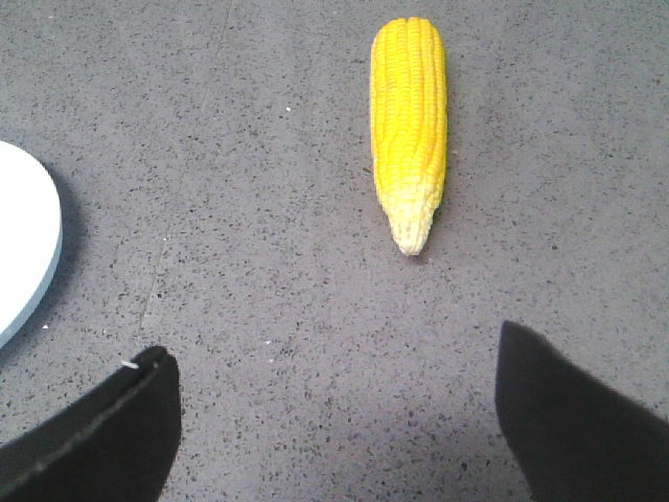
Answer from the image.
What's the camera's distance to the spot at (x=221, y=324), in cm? about 29.0 cm
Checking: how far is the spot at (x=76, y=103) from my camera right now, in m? about 0.390 m
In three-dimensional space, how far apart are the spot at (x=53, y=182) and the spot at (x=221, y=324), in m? about 0.141 m
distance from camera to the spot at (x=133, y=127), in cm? about 37.5 cm
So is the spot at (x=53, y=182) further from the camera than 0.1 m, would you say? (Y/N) Y
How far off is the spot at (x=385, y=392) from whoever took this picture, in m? about 0.267 m
